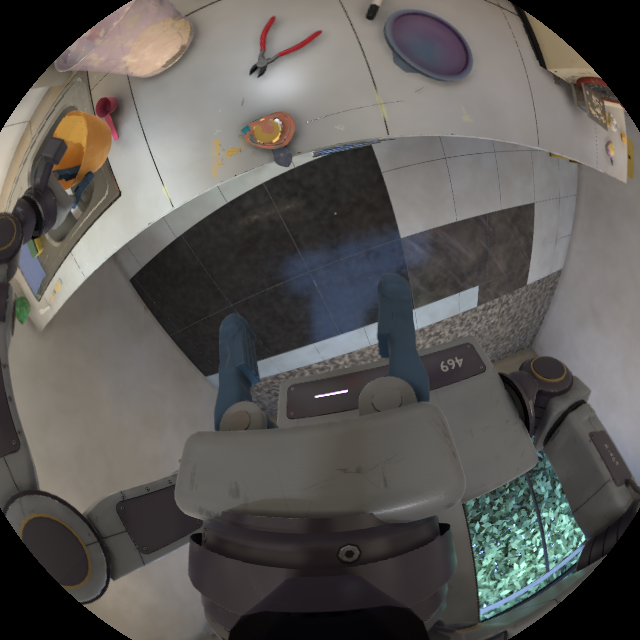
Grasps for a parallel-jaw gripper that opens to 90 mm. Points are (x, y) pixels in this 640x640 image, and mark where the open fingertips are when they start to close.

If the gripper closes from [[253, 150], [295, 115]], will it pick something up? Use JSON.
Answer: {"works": true}

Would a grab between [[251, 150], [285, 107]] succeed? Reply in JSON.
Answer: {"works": true}

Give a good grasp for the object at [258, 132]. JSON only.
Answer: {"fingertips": [[259, 154], [298, 115]]}

